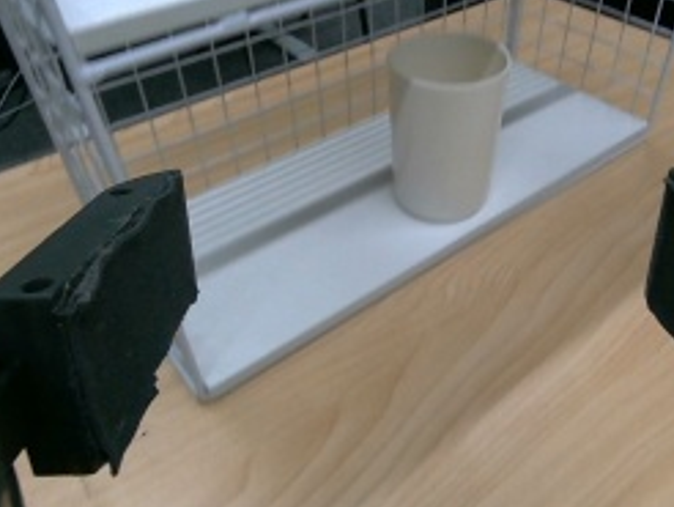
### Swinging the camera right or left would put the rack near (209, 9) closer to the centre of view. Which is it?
left

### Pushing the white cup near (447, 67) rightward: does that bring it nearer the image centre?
no

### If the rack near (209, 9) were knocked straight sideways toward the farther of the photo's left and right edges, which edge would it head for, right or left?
right

